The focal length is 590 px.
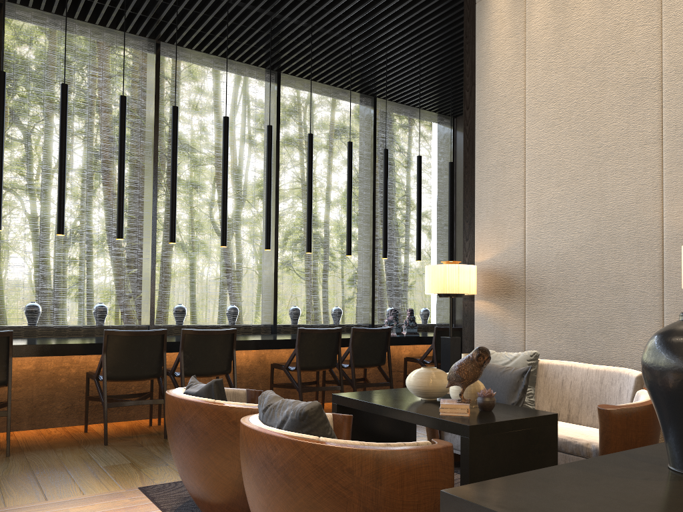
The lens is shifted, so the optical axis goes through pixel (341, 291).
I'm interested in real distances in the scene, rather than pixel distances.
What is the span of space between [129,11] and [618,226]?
198 inches

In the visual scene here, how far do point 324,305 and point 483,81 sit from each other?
18.7 m

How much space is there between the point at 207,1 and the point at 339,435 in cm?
492

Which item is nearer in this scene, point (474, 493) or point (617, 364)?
point (474, 493)

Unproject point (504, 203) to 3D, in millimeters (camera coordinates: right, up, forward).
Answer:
(1187, 636, 4298)

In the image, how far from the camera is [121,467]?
364 centimetres

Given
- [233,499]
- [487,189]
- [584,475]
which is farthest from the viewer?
[487,189]

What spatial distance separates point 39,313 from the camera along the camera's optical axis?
19.5ft

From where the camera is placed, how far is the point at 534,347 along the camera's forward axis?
159 inches

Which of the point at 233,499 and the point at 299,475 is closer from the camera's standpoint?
the point at 299,475

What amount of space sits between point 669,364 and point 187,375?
373cm

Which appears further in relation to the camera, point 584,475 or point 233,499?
point 233,499

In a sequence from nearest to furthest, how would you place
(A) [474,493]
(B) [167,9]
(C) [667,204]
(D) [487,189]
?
(A) [474,493], (C) [667,204], (D) [487,189], (B) [167,9]

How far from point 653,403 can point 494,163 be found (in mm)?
2906

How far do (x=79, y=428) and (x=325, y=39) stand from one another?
15.2ft

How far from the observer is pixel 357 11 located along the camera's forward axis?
247 inches

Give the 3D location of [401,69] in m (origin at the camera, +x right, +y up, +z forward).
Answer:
(0.75, 2.75, 7.31)

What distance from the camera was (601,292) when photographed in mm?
3640

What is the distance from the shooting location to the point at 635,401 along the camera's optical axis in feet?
10.0

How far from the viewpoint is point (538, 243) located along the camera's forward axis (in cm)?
404

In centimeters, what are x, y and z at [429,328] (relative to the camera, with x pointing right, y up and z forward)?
(131, -55, 874)

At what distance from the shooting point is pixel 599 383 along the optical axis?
10.9 ft

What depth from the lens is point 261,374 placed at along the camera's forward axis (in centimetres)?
583
